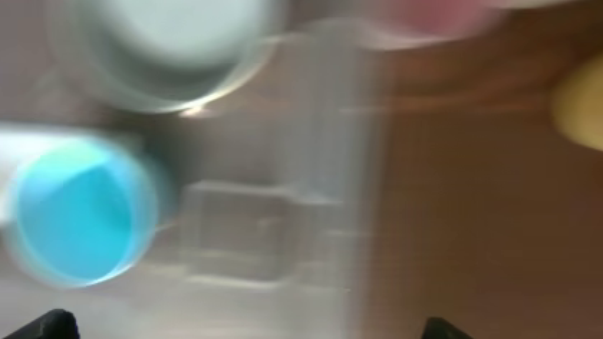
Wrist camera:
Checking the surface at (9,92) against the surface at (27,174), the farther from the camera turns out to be the surface at (9,92).
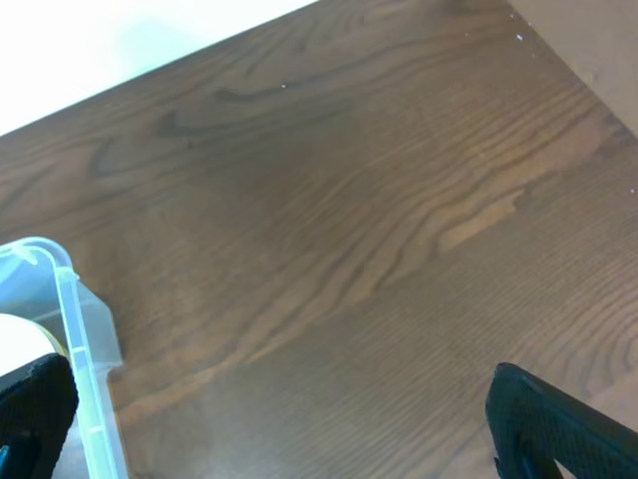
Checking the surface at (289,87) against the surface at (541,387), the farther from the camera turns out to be the surface at (289,87).
